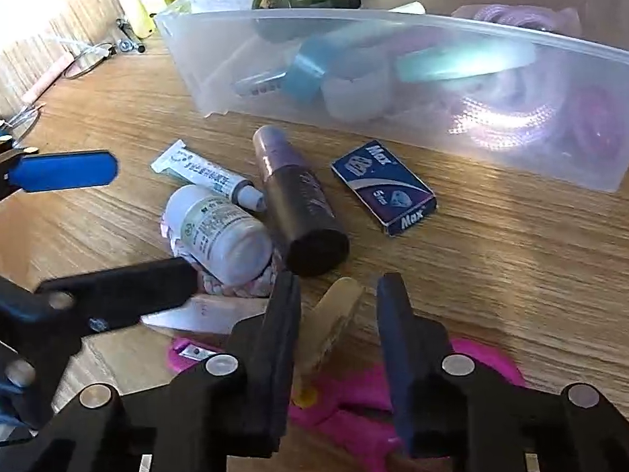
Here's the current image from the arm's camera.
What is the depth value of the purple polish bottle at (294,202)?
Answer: The depth is 16.3 centimeters.
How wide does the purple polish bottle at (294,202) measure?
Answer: Around 2.7 centimeters across.
